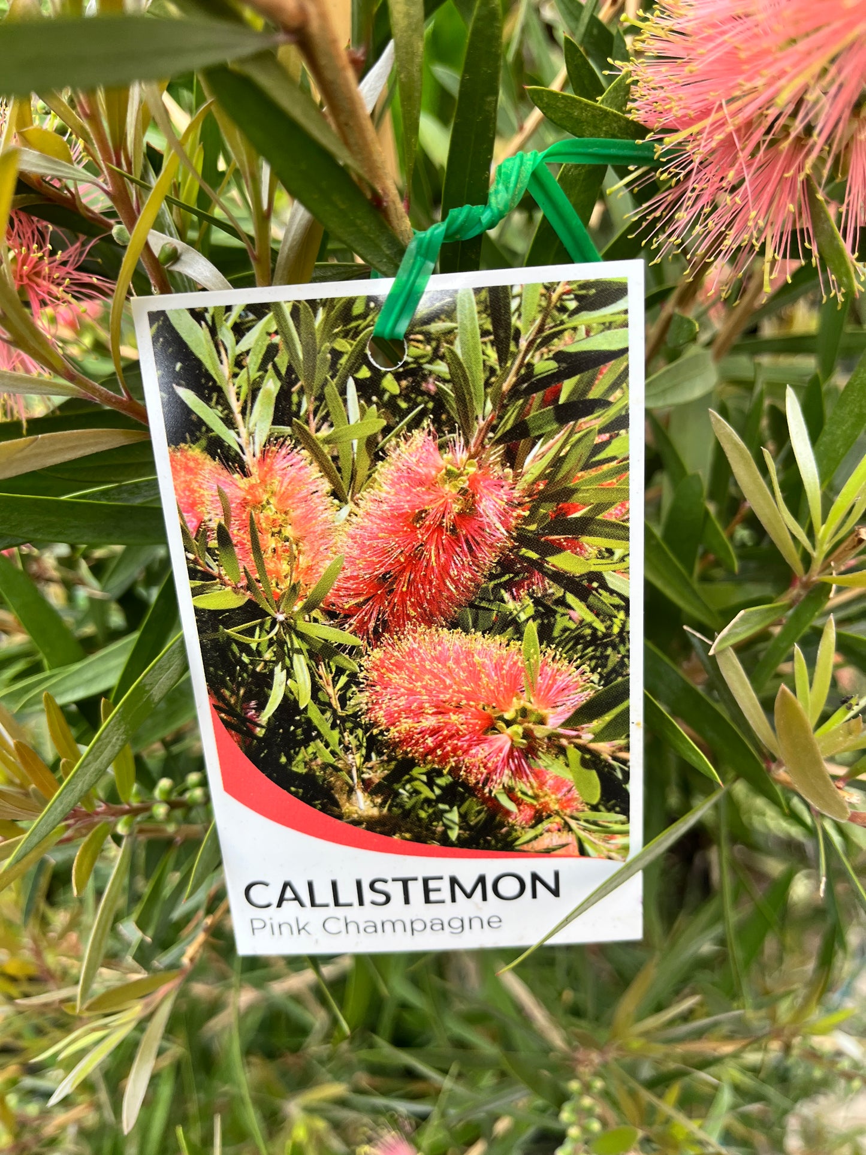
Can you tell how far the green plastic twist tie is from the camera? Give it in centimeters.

14.4

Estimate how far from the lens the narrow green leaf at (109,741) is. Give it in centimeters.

16.4

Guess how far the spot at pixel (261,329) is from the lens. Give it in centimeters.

14.8

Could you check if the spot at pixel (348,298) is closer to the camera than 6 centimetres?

Nope.

